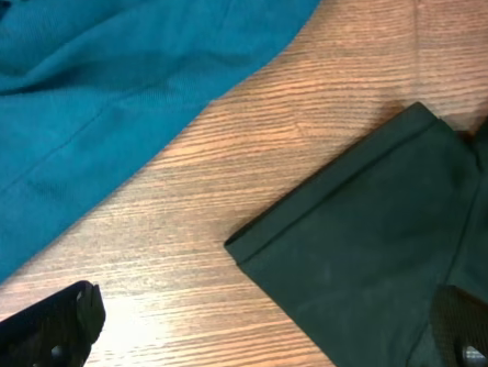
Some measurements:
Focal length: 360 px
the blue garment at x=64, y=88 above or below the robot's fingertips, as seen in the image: above
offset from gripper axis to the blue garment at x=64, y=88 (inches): left: 5, then up: 1
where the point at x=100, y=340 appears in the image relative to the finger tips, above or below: below
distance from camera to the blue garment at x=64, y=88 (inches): 8
